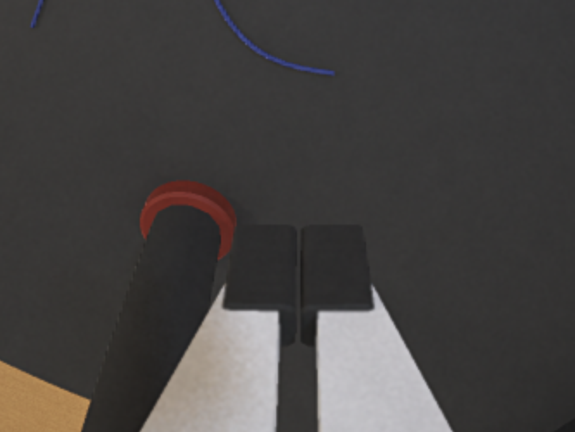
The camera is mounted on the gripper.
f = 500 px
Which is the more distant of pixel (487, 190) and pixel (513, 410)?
pixel (513, 410)
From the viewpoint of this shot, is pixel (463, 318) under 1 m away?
yep
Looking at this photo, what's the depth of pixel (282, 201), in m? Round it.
roughly 0.46 m
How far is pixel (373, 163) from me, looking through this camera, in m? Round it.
roughly 0.43 m
